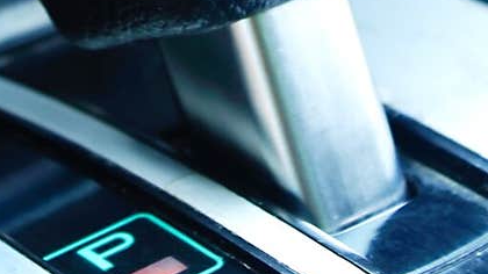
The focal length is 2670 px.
What's the depth to the chrome shifter shaft at 295,107, in cm? A rough figure will do.
=> 32
